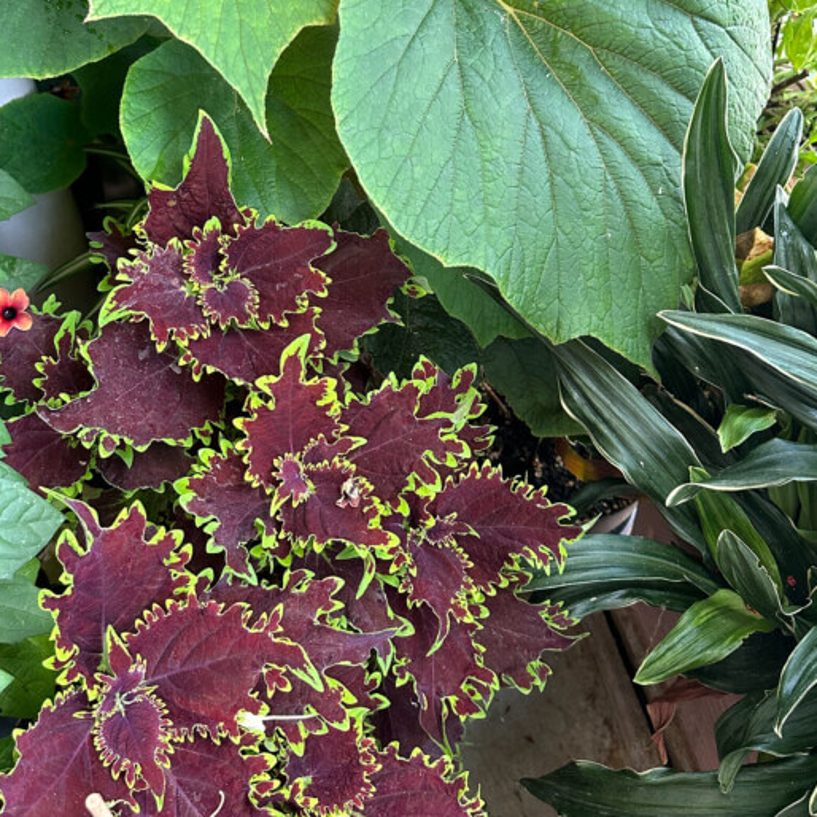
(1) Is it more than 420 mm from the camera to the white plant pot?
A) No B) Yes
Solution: B
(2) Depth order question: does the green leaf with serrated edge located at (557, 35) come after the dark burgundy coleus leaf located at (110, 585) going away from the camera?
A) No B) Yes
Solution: B
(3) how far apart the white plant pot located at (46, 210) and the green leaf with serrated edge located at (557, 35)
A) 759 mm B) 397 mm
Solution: B
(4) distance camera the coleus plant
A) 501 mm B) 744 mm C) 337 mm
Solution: B
